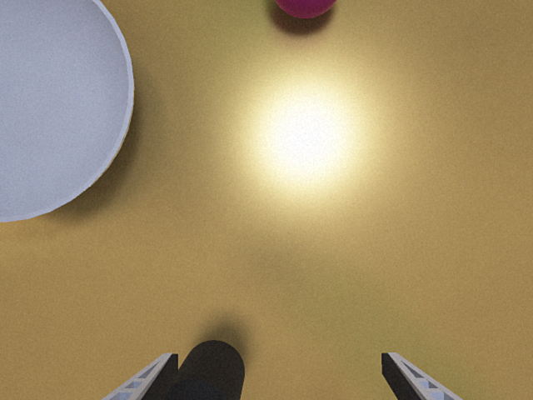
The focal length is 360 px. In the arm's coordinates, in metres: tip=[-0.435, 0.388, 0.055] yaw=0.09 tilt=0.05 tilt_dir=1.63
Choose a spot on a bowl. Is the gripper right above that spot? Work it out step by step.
Bowl: pixel (59, 102)
Going straight down, the gripper lands at: (277, 293)
Offset right in the image ≈ -0.153 m
Offset up in the image ≈ 0.137 m
Image right, in the arm's axes = (cos(yaw), sin(yaw)) = (cos(0.09), sin(0.09)) = (0.996, 0.090)
Image up, in the arm's axes = (-sin(yaw), cos(yaw)) = (-0.090, 0.996)
Move = offset right × image right + offset up × image up = -0.153 × (0.996, 0.090) + 0.137 × (-0.090, 0.996) = (-0.165, 0.123) m
Target = tip + move = (-0.435, 0.388) + (-0.165, 0.123) = (-0.600, 0.511) m
Distance to move = √((-0.165)² + 0.123²) = 0.206 m
Lined up (within 0.02 m)? 0.206 ≥ 0.02, so no
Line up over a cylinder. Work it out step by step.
Cylinder: pixel (209, 373)
Going straight down, the gripper lands at: (277, 293)
Offset right in the image ≈ -0.038 m
Offset up in the image ≈ -0.032 m
Image right, in the arm's axes = (cos(yaw), sin(yaw)) = (cos(0.09), sin(0.09)) = (0.996, 0.090)
Image up, in the arm's axes = (-sin(yaw), cos(yaw)) = (-0.090, 0.996)
Move = offset right × image right + offset up × image up = -0.038 × (0.996, 0.090) + (-0.032) × (-0.090, 0.996) = (-0.035, -0.035) m
Target = tip + move = (-0.435, 0.388) + (-0.035, -0.035) = (-0.470, 0.353) m
Distance to move = √((-0.035)² + (-0.035)²) = 0.049 m
Already lined up (within 0.02 m)? 0.049 ≥ 0.02, so no
